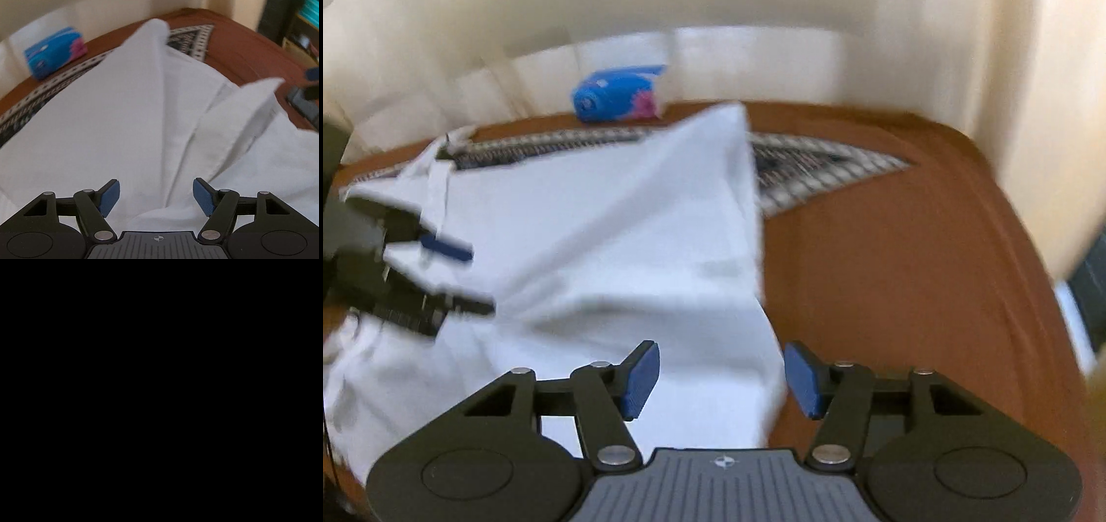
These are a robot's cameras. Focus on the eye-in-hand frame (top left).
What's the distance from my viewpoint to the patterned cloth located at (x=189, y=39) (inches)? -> Depth: 14.2 inches.
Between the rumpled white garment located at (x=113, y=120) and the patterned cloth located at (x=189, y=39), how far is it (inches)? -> approx 10.1 inches
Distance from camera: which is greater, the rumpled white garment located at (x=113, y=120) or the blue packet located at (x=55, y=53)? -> My answer is the blue packet.
